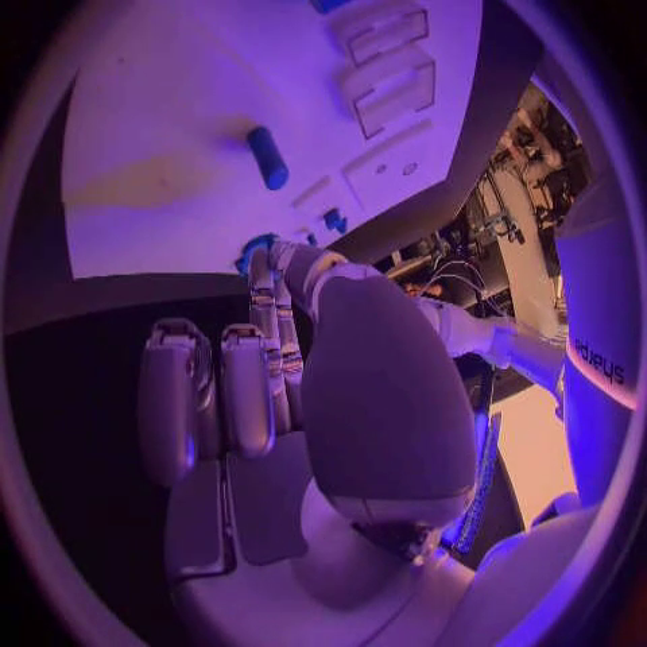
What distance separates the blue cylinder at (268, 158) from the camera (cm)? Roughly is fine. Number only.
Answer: 9
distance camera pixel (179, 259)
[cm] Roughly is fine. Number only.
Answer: 19
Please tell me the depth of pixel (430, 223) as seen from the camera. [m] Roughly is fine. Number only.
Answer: 0.49
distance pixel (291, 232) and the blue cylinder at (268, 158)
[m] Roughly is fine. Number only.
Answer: 0.18
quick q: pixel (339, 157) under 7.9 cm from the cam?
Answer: No
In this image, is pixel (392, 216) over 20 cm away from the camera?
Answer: Yes
